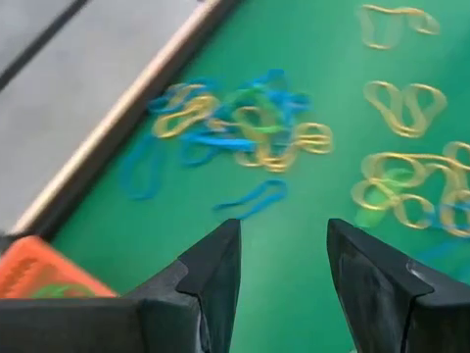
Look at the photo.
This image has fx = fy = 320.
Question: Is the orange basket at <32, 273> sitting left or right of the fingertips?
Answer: left

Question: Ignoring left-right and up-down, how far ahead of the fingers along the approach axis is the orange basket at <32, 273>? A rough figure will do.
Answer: 13 cm

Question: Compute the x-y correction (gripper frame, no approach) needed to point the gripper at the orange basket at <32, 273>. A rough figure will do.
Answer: left 20 cm, then down 11 cm

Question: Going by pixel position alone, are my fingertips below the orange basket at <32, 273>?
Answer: no

